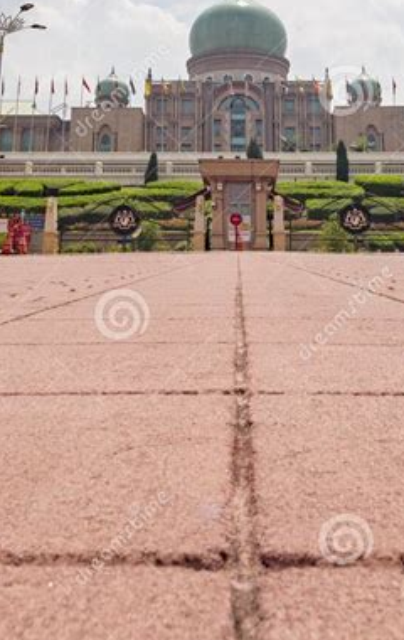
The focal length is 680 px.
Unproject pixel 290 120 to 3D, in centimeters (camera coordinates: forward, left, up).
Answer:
(6000, -808, 1825)

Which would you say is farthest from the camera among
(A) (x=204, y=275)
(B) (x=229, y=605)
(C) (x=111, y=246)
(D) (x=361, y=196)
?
(D) (x=361, y=196)

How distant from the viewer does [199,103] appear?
194 feet

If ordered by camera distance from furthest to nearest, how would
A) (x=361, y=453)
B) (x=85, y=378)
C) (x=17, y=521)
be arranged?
(x=85, y=378)
(x=361, y=453)
(x=17, y=521)

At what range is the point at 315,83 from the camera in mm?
60103

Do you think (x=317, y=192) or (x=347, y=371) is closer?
(x=347, y=371)

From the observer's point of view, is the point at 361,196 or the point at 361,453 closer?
the point at 361,453

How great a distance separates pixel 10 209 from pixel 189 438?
33.0 meters

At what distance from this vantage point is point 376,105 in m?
61.4

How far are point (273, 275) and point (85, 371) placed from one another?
23.9ft

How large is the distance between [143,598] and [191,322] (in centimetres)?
307

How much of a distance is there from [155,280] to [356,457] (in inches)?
270

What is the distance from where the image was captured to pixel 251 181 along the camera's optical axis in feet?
96.8

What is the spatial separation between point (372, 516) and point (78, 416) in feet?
2.97

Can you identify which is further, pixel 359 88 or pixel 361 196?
pixel 359 88

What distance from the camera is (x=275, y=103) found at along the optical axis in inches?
2313

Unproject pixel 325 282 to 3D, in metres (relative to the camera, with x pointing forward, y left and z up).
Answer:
(7.78, -1.43, 0.45)

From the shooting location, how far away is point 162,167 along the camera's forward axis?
44.4 metres

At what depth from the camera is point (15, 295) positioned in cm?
630

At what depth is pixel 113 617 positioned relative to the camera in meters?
0.85

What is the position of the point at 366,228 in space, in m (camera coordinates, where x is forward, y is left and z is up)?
(29.97, -7.38, 4.14)

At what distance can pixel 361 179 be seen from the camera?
1564 inches

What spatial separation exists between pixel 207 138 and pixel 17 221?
135ft
